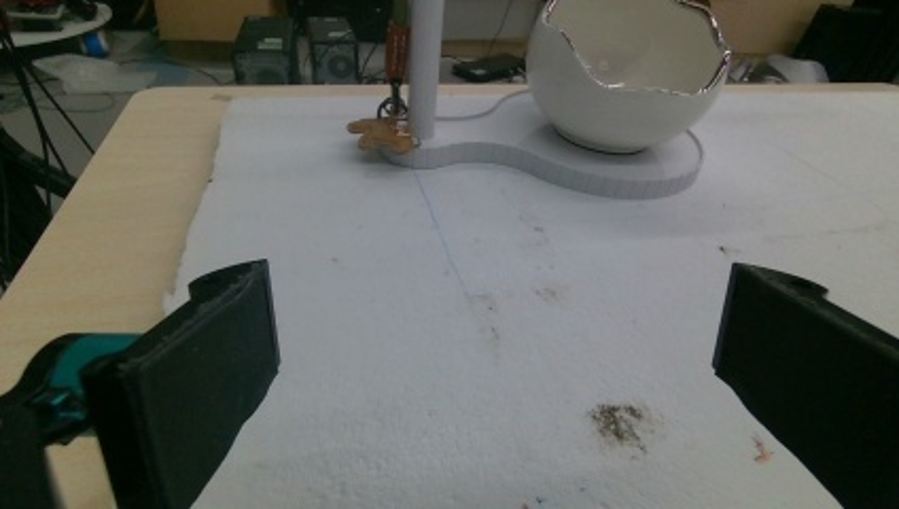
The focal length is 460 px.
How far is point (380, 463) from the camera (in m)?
0.164
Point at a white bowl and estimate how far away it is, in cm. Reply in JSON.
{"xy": [624, 73], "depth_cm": 37.5}
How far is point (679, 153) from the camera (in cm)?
34.9
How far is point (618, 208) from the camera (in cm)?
30.6
